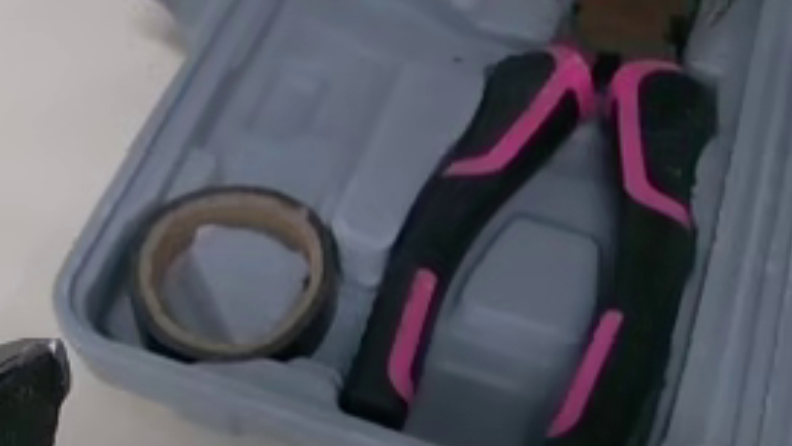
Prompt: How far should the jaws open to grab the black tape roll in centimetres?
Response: 4.1

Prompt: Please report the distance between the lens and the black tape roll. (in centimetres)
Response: 23.8

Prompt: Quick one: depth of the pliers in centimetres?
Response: 26.0

